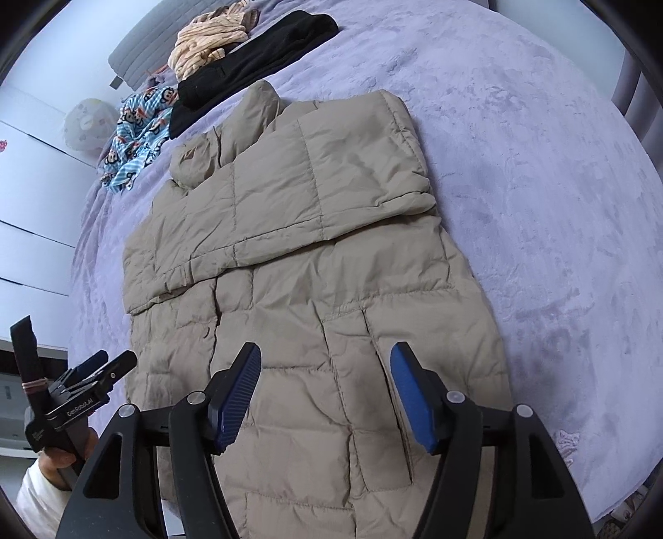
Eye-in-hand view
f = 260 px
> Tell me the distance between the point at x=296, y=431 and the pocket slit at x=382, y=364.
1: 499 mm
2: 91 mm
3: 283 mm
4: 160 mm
2
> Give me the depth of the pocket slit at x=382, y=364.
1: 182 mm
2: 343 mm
1
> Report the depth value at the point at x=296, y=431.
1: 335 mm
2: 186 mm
2
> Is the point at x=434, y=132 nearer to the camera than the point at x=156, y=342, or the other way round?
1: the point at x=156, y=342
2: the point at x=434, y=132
2
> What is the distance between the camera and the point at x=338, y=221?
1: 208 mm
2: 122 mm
1
